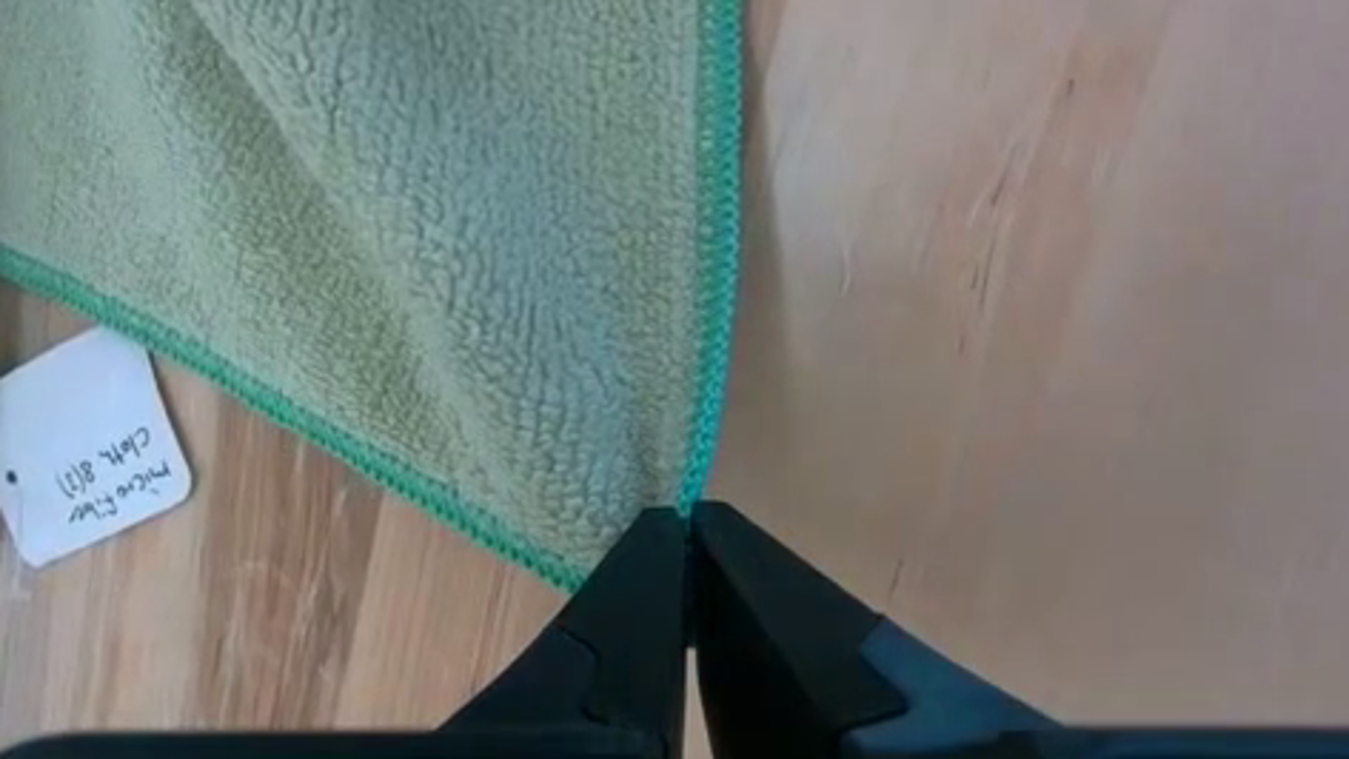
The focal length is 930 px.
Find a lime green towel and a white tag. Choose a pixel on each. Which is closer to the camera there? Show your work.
Lime green towel: at (306, 107), depth ≈ 12.7 cm
White tag: at (64, 429), depth ≈ 17.5 cm
Comparison: 12.7 < 17.5
Answer: lime green towel
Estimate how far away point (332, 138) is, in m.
0.127
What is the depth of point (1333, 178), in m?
0.102
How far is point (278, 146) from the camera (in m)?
0.143
